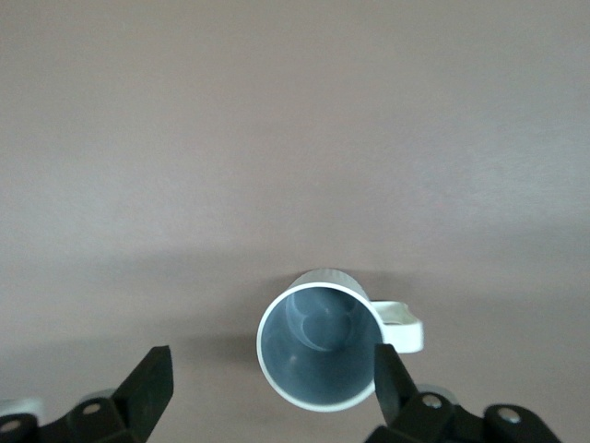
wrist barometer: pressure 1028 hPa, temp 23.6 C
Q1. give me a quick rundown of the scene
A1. A white mug with its open top facing the camera is near the bottom of the view, on a plain greyish-beige surface. Two black gripper fingers come in from the bottom corners, and a bit of something white shows at the lower left edge. The rest of the surface is bare.

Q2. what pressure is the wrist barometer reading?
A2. 1028 hPa

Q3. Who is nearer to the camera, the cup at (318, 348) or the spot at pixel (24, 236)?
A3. cup at (318, 348)

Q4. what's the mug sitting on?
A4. It's on a plain greyish-beige surface.

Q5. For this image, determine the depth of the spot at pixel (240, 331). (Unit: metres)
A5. 0.316

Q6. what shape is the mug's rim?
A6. The rim is round, close to a circle from this view.

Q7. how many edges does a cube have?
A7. A cube has 12 edges.

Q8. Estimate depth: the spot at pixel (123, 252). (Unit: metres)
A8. 0.326

